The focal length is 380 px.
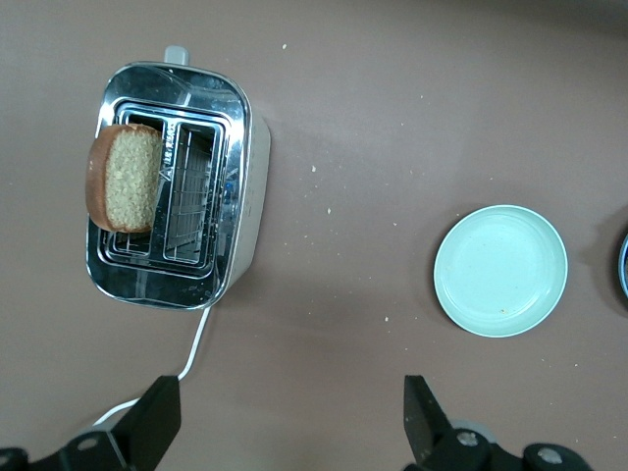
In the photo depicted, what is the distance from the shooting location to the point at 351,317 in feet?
1.93

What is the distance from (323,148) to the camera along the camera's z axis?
559mm

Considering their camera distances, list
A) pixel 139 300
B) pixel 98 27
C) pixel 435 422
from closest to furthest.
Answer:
pixel 435 422, pixel 139 300, pixel 98 27

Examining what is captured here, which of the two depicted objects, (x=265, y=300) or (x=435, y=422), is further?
(x=265, y=300)

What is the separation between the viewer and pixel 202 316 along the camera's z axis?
581mm

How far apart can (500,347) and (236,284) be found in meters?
0.42

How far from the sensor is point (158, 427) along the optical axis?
0.13 metres

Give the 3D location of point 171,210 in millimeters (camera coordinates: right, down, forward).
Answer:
(-150, -30, 390)

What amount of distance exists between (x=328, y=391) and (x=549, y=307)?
36.0cm

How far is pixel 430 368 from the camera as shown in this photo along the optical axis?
0.60 metres

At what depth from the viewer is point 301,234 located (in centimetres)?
57.2

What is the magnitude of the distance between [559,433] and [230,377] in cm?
53.8

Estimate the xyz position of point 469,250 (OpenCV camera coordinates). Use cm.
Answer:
(22.8, 1.6, 56.8)

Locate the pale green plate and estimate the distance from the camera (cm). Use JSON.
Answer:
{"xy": [500, 270], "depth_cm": 57.2}

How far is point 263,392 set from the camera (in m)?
0.60

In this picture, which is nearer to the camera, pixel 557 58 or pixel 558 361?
pixel 557 58

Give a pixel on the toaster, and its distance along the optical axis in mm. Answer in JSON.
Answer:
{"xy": [250, 187], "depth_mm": 422}

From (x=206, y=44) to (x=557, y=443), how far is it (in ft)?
2.70

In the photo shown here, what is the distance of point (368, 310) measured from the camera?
586 mm
